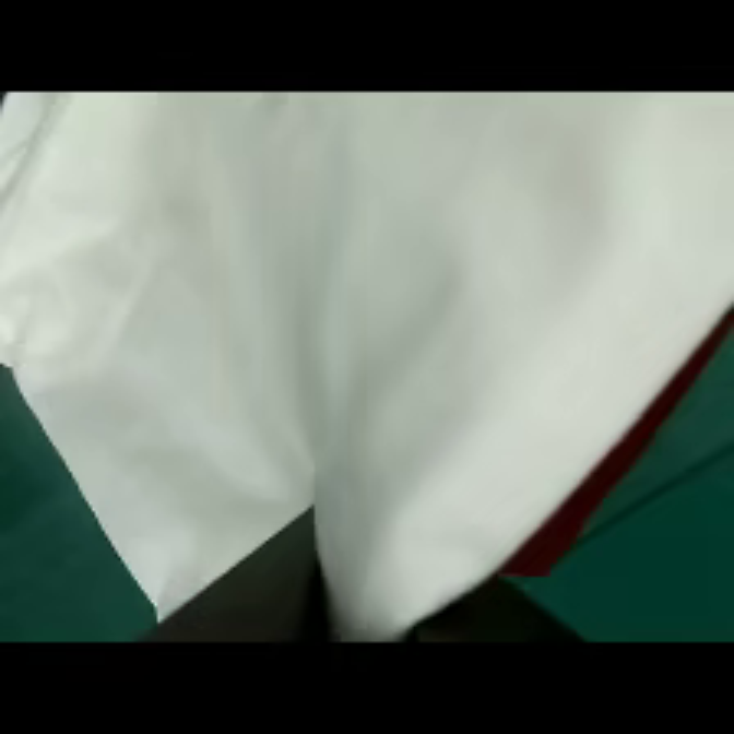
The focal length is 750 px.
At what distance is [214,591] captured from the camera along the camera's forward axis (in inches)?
4.61

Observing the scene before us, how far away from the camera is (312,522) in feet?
0.506

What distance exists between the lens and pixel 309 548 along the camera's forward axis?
5.48 inches

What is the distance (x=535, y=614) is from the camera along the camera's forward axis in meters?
0.110

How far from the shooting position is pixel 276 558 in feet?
0.438

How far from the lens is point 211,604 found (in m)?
0.115

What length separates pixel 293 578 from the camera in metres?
0.126

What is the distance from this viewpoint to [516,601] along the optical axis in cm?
11.2

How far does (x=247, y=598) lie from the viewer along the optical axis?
11.7cm
